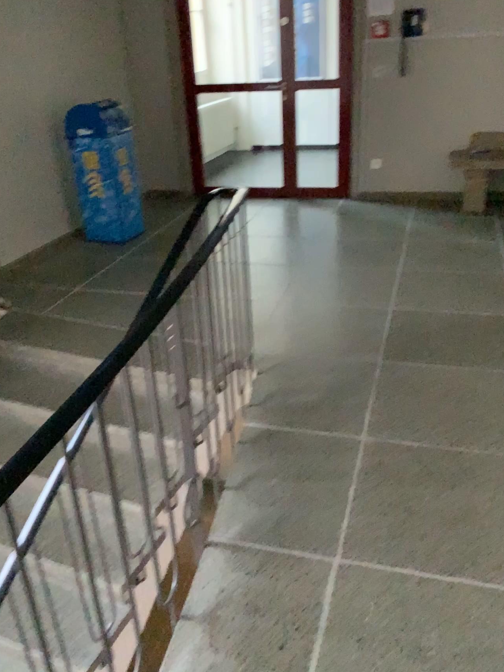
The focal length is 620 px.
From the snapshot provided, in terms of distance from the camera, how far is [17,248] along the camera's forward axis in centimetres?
474

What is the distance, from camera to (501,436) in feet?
8.27

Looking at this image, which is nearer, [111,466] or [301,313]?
[111,466]

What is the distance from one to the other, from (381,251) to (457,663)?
11.1ft

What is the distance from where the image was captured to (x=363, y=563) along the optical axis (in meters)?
1.97

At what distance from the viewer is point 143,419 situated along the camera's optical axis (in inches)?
115

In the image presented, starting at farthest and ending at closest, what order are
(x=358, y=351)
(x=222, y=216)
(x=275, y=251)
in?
(x=275, y=251) > (x=358, y=351) > (x=222, y=216)

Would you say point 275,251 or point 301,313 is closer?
point 301,313

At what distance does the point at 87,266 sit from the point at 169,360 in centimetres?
219

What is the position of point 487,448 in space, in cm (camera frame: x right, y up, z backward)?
(93, -44, -246)

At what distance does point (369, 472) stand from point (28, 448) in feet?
5.68

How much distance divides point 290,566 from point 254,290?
237cm

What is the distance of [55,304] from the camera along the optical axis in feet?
13.4

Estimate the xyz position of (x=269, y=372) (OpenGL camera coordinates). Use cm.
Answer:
(9, -18, -312)

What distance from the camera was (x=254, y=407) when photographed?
2.86 meters

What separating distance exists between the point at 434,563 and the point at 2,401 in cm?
254

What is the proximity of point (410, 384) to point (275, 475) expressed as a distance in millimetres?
891

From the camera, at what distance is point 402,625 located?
5.79 ft

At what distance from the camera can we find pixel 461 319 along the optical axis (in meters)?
3.51

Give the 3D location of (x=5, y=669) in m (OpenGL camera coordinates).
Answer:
(-1.04, -1.40, -2.66)

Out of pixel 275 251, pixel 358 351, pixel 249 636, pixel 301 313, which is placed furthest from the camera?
pixel 275 251

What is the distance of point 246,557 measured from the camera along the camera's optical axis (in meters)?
2.03

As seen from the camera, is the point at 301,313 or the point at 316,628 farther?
the point at 301,313
